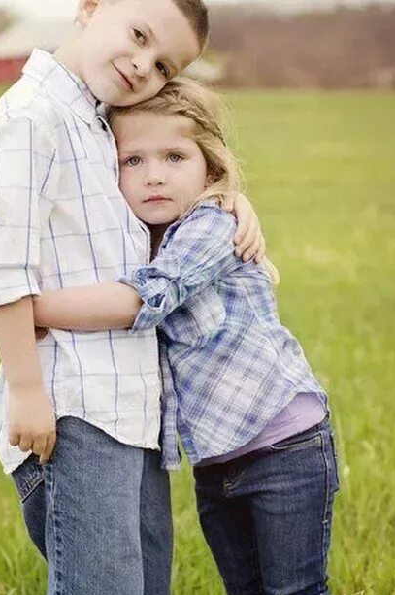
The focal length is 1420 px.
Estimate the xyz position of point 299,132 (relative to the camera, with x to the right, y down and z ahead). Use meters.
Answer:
(1.11, -1.79, 15.50)

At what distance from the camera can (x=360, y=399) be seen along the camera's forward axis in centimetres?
534

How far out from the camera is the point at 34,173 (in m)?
2.47

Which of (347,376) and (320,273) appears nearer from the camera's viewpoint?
(347,376)

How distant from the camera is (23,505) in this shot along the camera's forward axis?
2647 mm

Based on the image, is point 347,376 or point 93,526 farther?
point 347,376

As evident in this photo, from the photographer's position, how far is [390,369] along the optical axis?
581 centimetres

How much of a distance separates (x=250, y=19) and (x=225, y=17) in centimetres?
25

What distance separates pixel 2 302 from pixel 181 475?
7.72 ft

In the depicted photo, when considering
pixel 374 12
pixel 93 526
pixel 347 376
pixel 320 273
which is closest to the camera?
pixel 93 526

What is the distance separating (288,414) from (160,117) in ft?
2.00

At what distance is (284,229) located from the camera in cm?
1012

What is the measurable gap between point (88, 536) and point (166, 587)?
14.3 inches

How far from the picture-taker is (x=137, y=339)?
2.62 meters

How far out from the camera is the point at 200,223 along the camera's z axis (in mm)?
2642

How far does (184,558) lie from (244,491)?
1150 millimetres

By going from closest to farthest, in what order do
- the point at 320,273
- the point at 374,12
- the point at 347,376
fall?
the point at 347,376, the point at 320,273, the point at 374,12

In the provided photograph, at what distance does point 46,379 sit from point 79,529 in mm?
274

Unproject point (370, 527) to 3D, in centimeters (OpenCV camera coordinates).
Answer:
(49, 65, 403)

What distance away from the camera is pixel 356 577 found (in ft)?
12.0

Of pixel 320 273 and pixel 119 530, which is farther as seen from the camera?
pixel 320 273

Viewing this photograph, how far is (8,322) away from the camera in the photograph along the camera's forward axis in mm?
2464

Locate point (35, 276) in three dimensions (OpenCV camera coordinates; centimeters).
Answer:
(-28, -4, 249)
